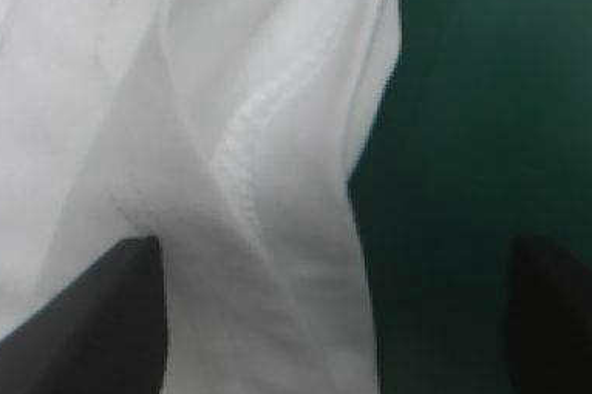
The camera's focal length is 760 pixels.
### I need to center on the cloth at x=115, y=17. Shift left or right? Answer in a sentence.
To center on the cloth at x=115, y=17, the arm must translate left.

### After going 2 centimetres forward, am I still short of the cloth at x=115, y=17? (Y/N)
Y

